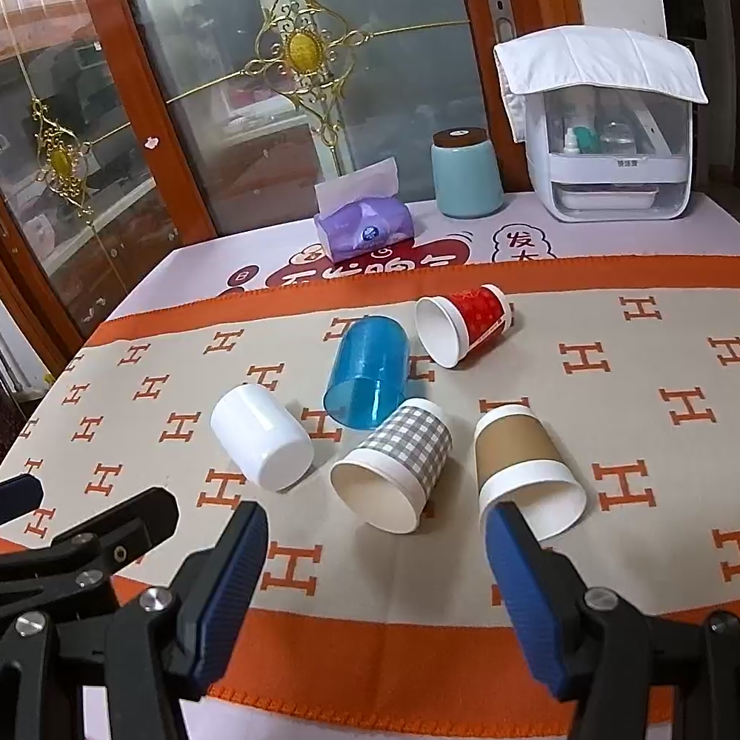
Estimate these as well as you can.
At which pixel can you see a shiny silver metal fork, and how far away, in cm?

not in this picture

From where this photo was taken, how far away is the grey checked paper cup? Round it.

30 cm

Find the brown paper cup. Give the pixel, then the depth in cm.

(525, 469), 27 cm

